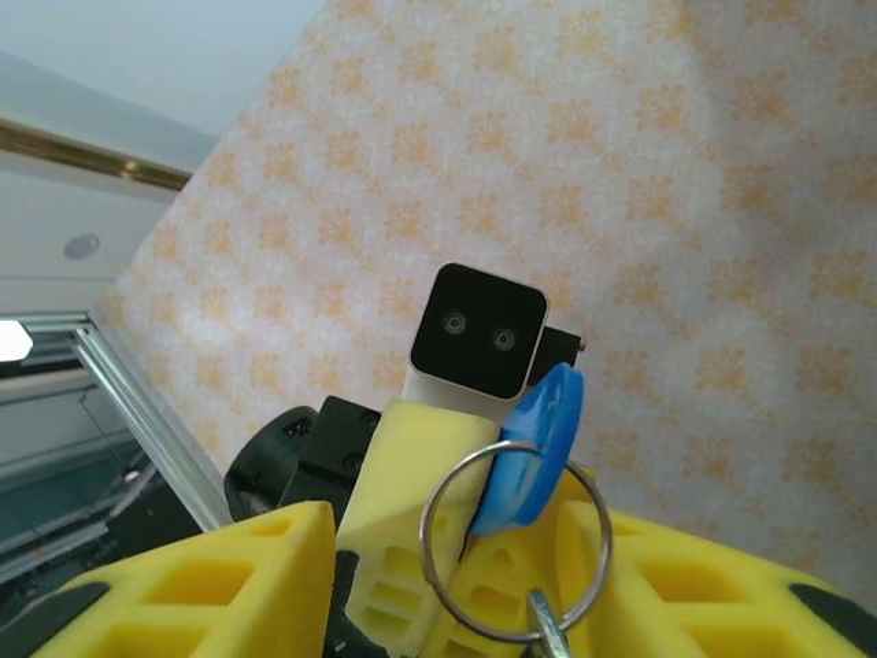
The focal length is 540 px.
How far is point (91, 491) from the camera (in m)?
4.266
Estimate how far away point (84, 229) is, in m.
2.183
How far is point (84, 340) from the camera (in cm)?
80.2
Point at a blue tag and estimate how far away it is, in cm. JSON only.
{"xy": [522, 483], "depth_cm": 6.9}
